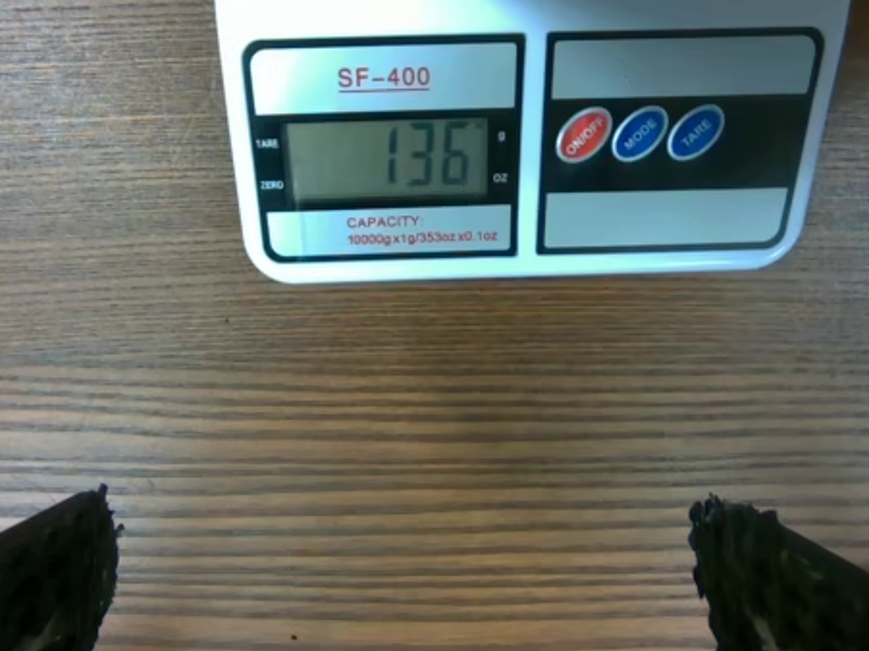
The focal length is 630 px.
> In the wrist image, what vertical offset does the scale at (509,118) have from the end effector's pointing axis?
up by 4.7 cm
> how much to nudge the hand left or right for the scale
right by 2.3 cm
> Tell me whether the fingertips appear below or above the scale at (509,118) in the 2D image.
below
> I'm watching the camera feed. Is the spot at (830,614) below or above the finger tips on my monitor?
below
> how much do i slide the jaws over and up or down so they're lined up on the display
left by 0.6 cm, up by 3.7 cm
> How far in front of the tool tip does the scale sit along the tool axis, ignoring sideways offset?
9.1 cm
